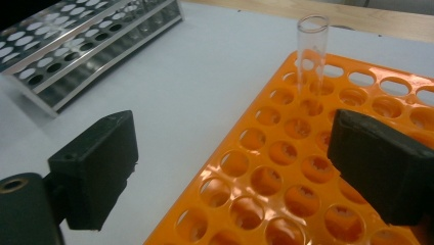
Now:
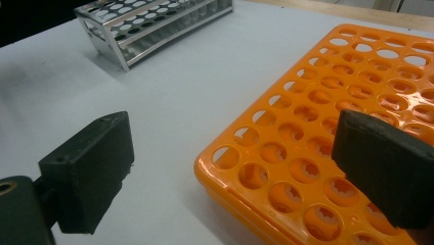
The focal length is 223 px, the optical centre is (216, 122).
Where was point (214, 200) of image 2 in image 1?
out of view
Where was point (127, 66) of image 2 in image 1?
[54, 112]
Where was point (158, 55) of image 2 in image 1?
[93, 90]
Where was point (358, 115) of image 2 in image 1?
on the gripper
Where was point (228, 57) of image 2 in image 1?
[174, 88]
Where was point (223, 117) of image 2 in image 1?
[163, 183]
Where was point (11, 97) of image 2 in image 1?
out of view
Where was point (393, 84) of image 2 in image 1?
hidden
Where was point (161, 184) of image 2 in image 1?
out of view
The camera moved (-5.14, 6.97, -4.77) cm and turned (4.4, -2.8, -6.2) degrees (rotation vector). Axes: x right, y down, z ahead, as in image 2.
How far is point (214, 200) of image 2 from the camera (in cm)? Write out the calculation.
Match in image 1: out of view, so can't triangulate
Estimated depth ≈ 18.1 cm
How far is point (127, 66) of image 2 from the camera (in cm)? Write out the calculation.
Match in image 1: (54, 112)
Lens distortion: small
Corrected for the turn = (54, 112) rotated by (-4.4, 2.8, 6.2) degrees = (72, 113)
Shift in x = 72 − 127 = -55 px
Pixels from centre = 72 − 216 = -144 px
Depth = (focal length × move right − pixels from centre × move ahead) / shift = (223 × (-5.14) − (-144) × (-4.77)) / (-55) = (-1146.22 − 686.88) / (-55) = -1833.1 / (-55) = 33.3 cm
